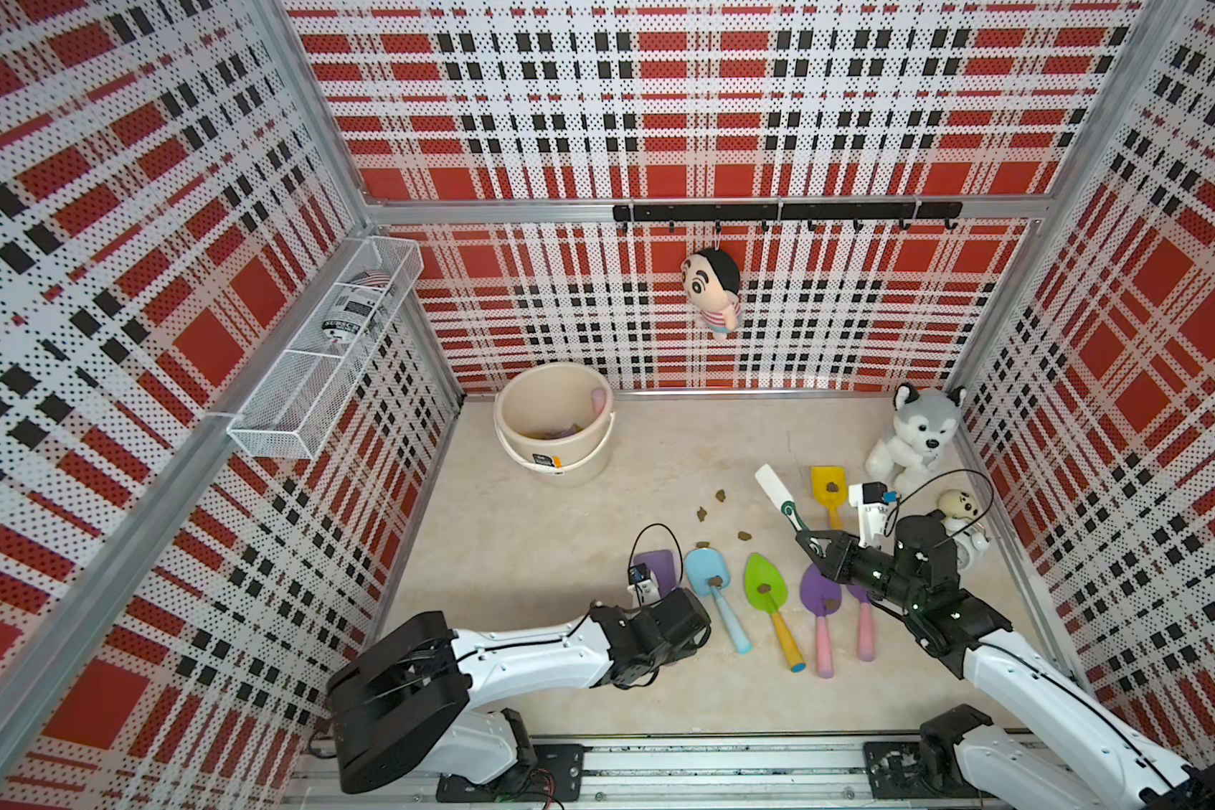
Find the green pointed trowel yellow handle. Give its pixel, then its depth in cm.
(764, 581), 93.8 cm
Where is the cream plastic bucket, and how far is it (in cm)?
(542, 410), 100.4 cm
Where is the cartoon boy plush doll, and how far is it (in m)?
(711, 278), 0.920 m
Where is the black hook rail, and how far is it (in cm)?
(716, 211), 90.2 cm
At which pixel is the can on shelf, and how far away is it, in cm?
(350, 313), 78.0 cm
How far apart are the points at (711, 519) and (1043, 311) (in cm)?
73.2
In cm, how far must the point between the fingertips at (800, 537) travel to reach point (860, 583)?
12.2
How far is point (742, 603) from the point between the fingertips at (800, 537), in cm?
19.7
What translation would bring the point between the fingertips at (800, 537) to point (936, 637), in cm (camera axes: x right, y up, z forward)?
10.7, -7.5, -21.0
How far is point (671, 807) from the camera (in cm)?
73.1
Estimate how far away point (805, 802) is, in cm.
73.3
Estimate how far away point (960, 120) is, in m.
0.822
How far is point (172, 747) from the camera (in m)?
0.585
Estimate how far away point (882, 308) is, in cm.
111.2
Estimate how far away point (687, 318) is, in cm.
113.4
